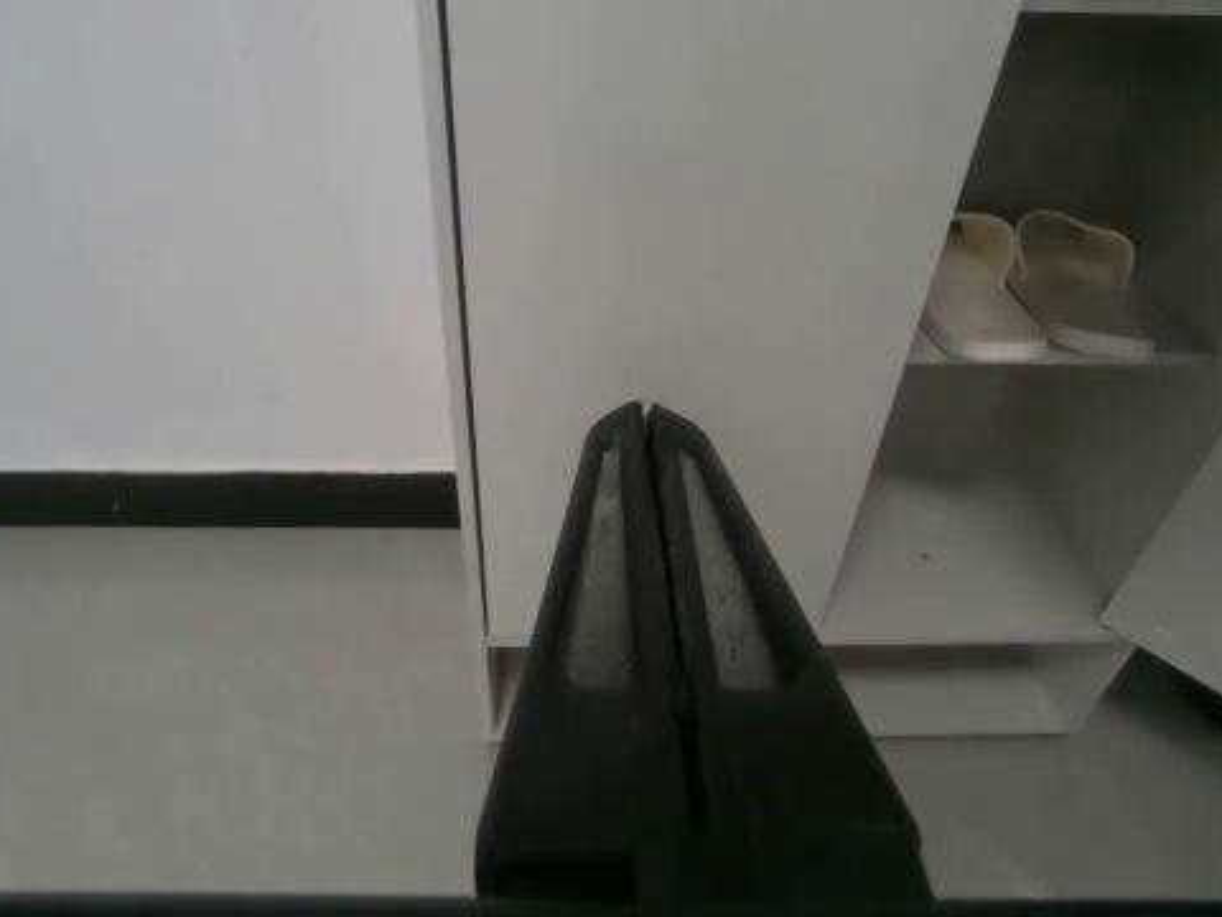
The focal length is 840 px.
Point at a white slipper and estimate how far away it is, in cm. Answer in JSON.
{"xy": [1075, 255], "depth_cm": 63.5}
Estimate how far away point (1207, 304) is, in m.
0.587
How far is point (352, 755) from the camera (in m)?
0.738
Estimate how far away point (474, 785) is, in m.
0.721
